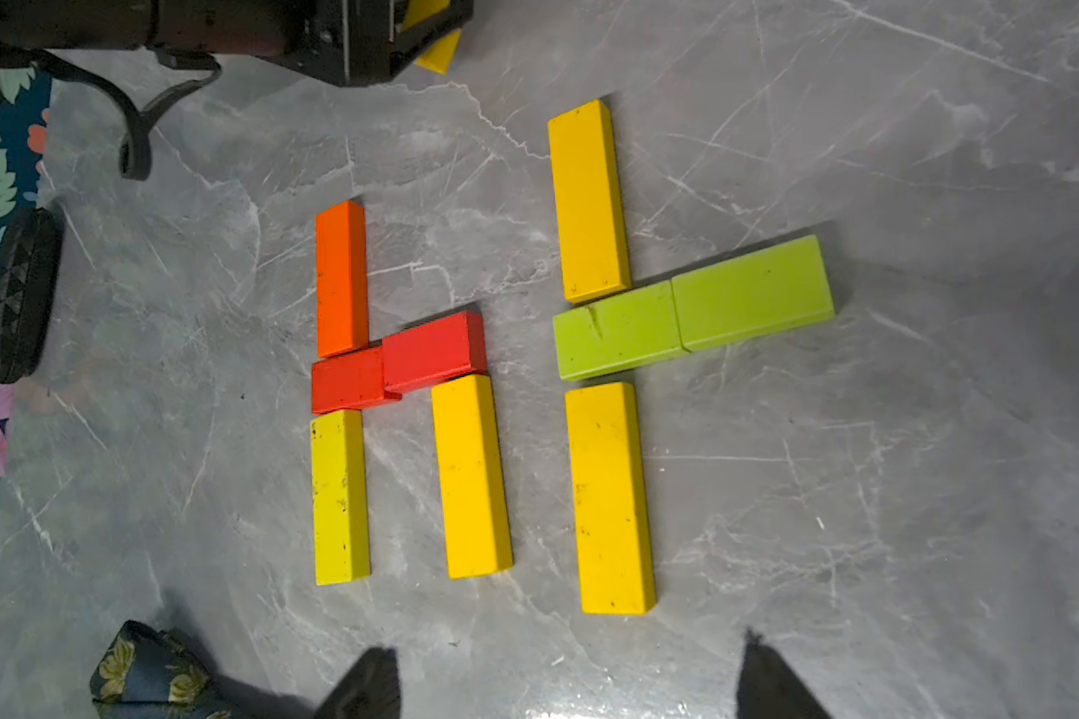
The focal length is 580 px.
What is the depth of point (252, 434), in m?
0.40
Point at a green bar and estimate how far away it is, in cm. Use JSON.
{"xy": [763, 293], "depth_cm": 23.3}
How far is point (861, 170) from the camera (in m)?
0.23
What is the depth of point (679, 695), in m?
0.24
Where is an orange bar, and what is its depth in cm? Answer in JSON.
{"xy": [342, 257], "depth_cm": 35.5}
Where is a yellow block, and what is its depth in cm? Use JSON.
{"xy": [464, 405], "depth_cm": 29.5}
